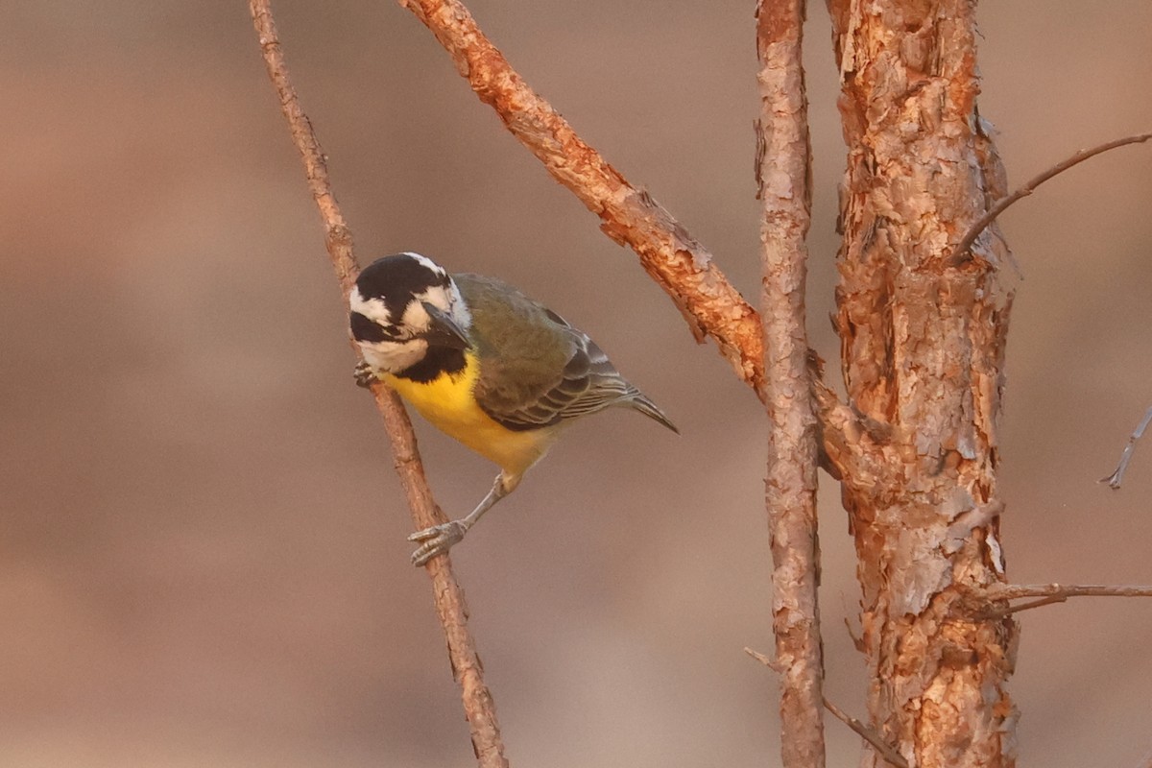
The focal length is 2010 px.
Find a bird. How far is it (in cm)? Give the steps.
Position in the image: (479, 369)
Edge pixels: (355, 283), (678, 433)
Size in the image = √((678 - 355)² + (433 - 283)²) = 356 px
Real size ≈ 13.0 cm
Distance from the camera = focal length × real size / size in the image = 2010 × 13.0 / 356 = 73.4 cm
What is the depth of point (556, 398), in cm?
75.8
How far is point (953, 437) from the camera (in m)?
0.566
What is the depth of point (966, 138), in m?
0.566
